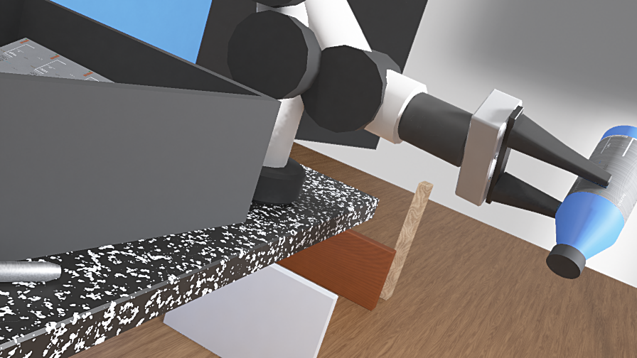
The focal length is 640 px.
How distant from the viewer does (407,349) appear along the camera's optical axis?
248.3cm

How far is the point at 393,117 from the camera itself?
64.5cm

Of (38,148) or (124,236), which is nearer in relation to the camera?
(38,148)

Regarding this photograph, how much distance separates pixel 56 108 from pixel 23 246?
9.4cm

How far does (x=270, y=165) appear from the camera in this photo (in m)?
0.683

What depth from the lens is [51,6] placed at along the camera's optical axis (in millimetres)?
727

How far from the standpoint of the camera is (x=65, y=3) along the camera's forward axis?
147.4 cm

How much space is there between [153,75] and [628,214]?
46.9cm

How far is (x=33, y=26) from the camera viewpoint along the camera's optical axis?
2.454ft

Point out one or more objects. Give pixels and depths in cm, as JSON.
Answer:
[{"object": "bottle", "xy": [596, 205], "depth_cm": 55.7}]

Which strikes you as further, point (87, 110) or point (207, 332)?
point (207, 332)

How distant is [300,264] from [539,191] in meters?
2.233

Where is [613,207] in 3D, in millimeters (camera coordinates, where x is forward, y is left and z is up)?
(559, -257, -25)

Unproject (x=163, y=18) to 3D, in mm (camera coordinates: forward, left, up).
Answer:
(1788, 432, 448)

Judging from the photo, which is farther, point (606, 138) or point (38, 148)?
point (606, 138)

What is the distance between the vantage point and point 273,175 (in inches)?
26.10

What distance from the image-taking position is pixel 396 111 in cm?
64.2

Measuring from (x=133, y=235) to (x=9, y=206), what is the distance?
112 millimetres
